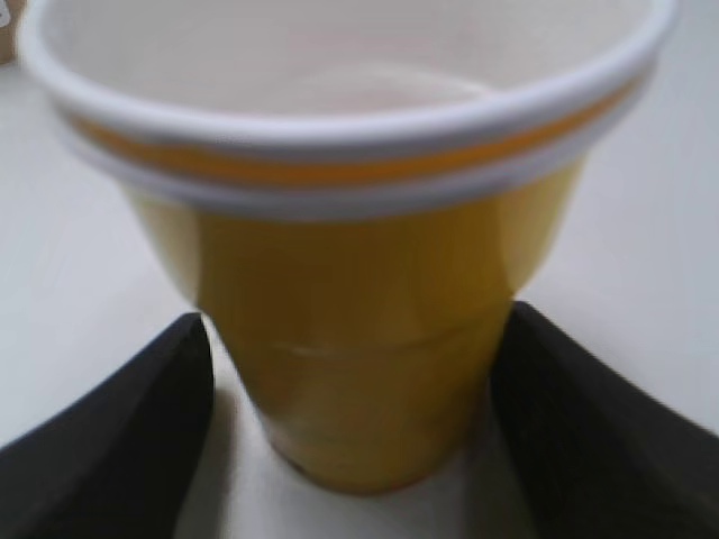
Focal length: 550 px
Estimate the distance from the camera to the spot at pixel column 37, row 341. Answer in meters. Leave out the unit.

0.116

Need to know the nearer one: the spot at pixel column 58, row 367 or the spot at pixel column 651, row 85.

spot at pixel column 58, row 367

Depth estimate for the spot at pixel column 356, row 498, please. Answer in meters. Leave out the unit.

0.096

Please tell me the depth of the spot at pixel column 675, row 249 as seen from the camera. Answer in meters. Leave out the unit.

0.124

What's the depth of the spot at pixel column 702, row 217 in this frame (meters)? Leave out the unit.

0.130

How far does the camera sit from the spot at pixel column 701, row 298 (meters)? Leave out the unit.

0.115

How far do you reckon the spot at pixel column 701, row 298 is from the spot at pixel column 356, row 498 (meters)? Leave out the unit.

0.081

